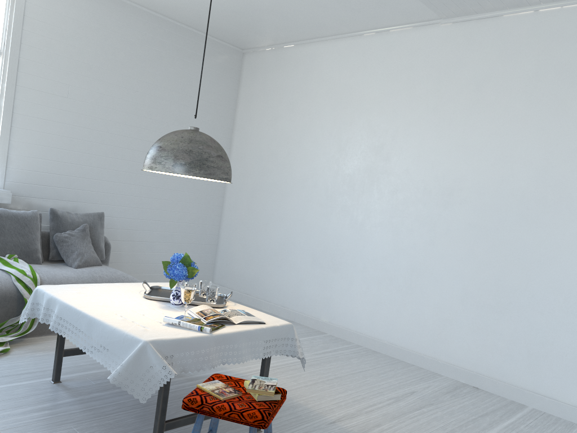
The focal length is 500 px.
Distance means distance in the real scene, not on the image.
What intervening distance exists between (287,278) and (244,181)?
5.38 ft

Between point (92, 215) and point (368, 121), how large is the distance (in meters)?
3.40

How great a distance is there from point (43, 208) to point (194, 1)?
9.74ft

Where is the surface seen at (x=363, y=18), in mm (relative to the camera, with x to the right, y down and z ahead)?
(839, -2327, 5612)

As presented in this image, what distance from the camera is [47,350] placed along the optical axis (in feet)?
13.8

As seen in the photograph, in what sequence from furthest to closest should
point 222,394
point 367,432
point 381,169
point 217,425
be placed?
1. point 381,169
2. point 367,432
3. point 217,425
4. point 222,394

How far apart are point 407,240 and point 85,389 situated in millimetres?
3497

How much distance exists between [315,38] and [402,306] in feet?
11.8

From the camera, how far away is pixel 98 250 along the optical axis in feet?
18.6

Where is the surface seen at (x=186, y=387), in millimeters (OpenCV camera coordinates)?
(-786, 1241, 3842)

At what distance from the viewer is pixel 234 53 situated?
7.42m

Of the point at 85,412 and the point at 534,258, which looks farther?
the point at 534,258

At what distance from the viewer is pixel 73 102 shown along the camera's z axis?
5816mm

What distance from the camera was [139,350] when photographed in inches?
99.7

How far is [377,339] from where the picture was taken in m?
5.62

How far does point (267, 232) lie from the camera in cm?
694

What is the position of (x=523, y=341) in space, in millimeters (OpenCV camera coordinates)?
(2166, 1071, 4599)

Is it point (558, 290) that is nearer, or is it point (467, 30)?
point (558, 290)

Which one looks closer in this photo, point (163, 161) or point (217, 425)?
point (217, 425)

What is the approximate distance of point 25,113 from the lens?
17.9 ft

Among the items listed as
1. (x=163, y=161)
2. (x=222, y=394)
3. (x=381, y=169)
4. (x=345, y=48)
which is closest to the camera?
(x=222, y=394)

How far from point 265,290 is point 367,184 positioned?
2.12m

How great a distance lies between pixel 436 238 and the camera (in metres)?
5.24
